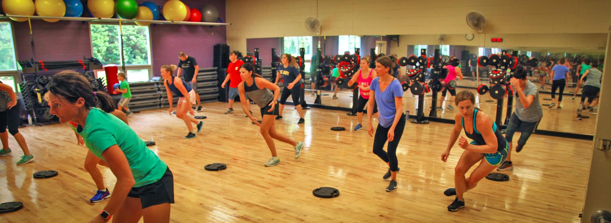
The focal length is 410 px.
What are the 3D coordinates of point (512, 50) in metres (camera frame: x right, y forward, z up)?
(3.59, 7.02, 1.06)

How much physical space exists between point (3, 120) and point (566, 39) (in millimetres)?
8228

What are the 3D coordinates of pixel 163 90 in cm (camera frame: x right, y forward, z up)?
(-349, 996, 50)

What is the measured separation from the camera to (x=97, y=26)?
9008 millimetres

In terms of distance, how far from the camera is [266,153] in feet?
18.5

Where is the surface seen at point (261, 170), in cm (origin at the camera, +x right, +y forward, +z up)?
(-53, 484, -71)

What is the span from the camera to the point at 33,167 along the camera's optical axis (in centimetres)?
501

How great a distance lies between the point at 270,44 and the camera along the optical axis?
10602 mm

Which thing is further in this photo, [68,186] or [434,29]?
[434,29]

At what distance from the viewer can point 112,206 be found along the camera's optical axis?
178cm

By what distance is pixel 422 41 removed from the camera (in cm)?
805

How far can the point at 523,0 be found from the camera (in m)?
6.91

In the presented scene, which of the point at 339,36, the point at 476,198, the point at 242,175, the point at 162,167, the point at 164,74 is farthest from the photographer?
the point at 339,36

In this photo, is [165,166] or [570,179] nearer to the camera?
[165,166]

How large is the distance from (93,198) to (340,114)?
232 inches

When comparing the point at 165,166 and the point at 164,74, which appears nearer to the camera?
the point at 165,166

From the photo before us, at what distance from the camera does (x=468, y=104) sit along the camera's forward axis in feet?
10.4

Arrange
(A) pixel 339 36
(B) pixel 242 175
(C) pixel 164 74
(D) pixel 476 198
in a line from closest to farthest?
(D) pixel 476 198 → (B) pixel 242 175 → (C) pixel 164 74 → (A) pixel 339 36

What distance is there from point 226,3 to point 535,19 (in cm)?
774

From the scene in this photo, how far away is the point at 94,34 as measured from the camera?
9000 mm

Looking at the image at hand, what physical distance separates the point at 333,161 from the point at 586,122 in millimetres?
4639

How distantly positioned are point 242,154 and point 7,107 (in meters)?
2.86

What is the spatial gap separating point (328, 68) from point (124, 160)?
26.1 ft
